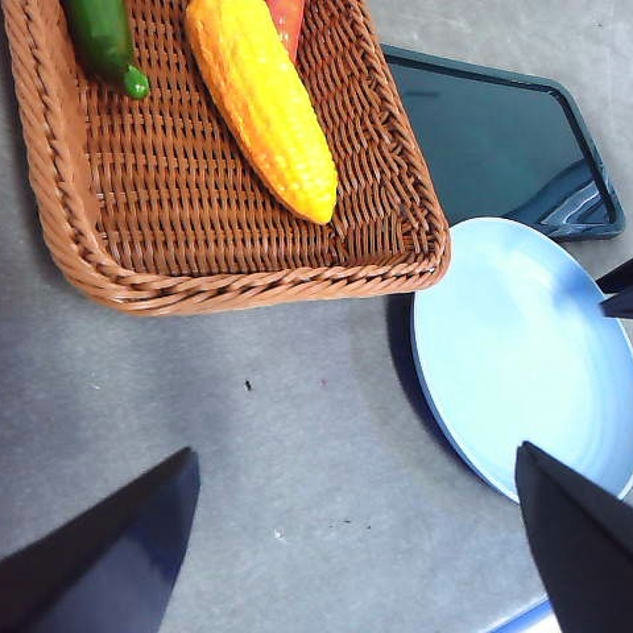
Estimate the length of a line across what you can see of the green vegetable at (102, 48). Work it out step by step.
Physical span ≈ 2.6 cm
Opposite edges: (80, 56), (132, 40)
Apparent span = sqrt((132 - 80)^2 + (56 - 40)^2) = 54 px
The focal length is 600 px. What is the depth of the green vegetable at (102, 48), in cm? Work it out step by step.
Distance from the camera = focal length * physical span / apparent span = 600 * 2.6 / 54 = 28.9 cm
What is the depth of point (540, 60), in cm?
59.4
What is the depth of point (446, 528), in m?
0.331
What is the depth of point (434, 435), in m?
0.351
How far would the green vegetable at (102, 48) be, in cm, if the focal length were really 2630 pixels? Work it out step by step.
Distance from the camera = focal length * physical span / apparent span = 2630 * 2.6 / 54 = 126.6 cm
